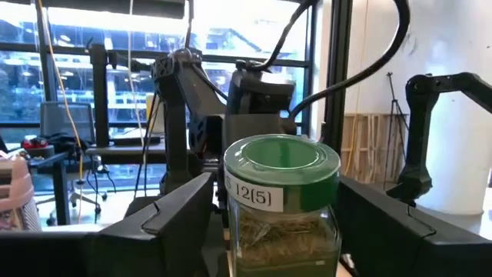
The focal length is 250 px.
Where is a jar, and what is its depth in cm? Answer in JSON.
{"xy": [265, 174], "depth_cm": 9.0}
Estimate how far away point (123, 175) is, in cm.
300.9
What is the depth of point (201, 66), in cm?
43.4
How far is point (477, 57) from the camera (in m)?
2.597
